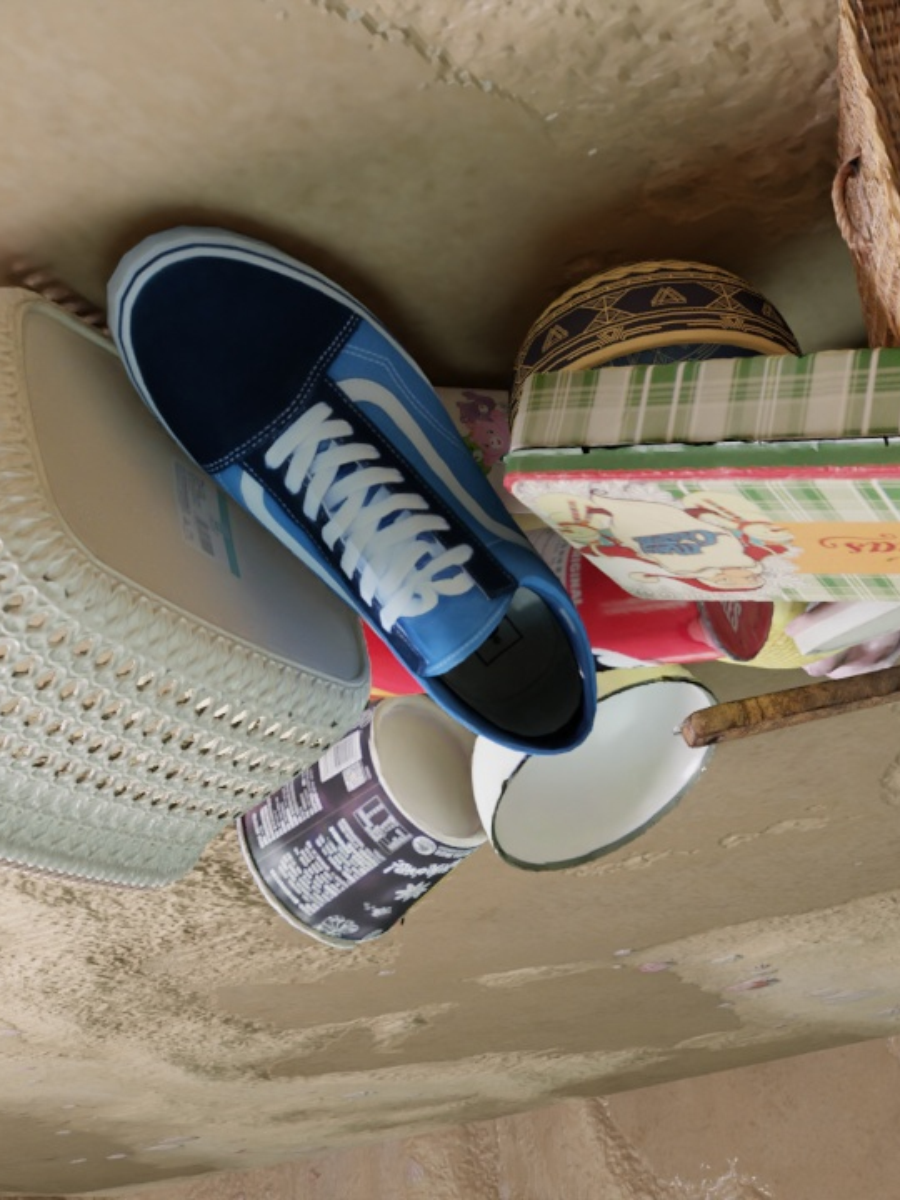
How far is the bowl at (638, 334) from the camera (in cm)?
58.1
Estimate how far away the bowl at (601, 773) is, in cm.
89.3
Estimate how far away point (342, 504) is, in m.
0.505
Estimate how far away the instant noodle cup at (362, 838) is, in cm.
92.5
